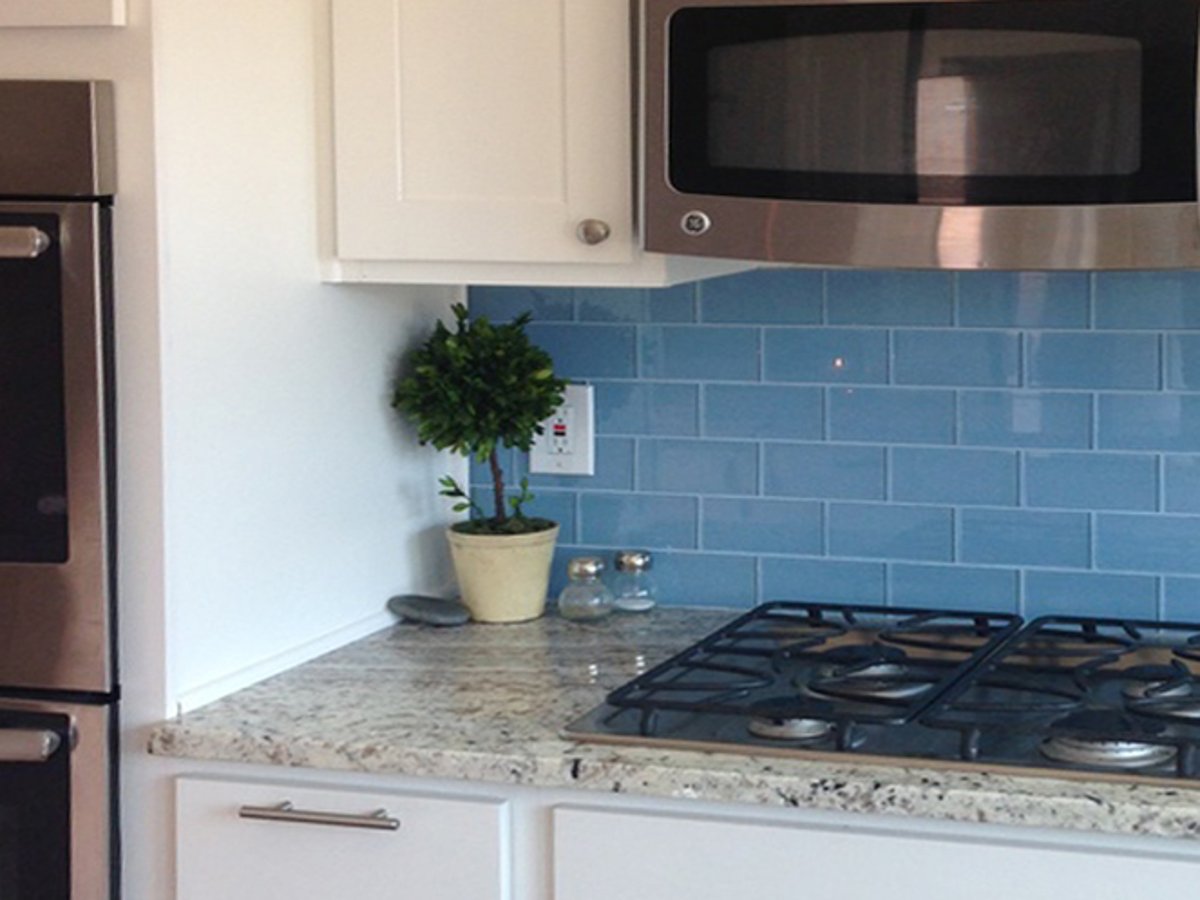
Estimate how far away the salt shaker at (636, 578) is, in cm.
296.5
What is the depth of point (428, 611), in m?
2.891
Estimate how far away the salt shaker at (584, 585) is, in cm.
293.6
